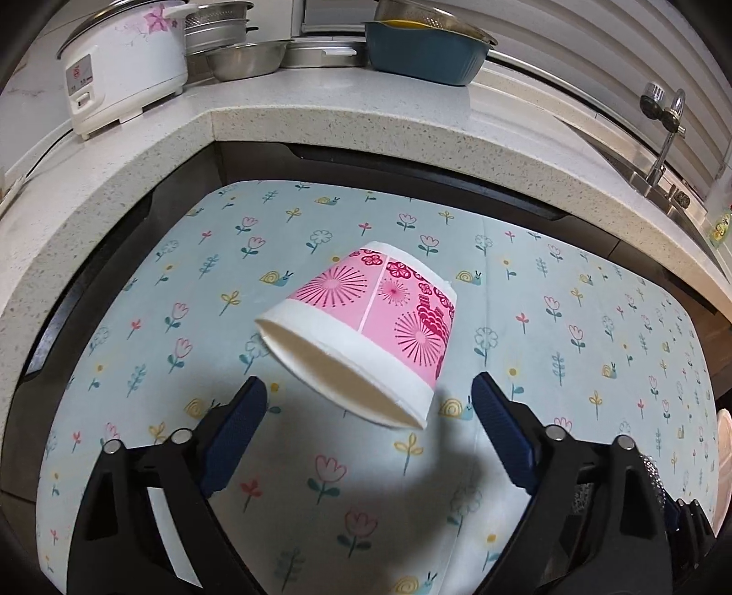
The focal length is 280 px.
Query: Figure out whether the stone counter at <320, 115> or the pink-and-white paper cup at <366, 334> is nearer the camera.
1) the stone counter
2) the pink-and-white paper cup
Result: 2) the pink-and-white paper cup
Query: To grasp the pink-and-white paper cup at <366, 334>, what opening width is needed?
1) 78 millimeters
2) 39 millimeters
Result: 1) 78 millimeters
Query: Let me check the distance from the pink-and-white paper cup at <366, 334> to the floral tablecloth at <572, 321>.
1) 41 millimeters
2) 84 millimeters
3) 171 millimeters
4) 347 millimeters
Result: 3) 171 millimeters
